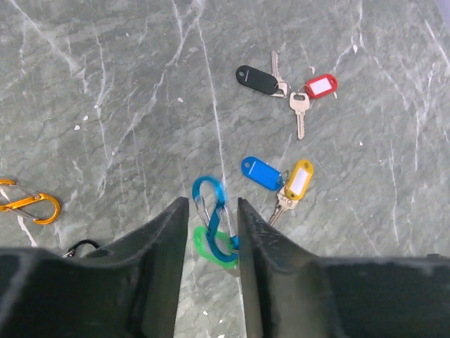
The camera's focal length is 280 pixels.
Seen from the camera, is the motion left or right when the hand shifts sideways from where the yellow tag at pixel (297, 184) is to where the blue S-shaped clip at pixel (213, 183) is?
left
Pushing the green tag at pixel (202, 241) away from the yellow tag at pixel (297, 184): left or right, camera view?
left
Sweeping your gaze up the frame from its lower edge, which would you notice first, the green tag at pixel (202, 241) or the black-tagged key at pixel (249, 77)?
the green tag
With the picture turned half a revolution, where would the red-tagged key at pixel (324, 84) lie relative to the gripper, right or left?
left
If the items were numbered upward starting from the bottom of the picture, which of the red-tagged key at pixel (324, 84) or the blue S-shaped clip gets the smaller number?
the blue S-shaped clip
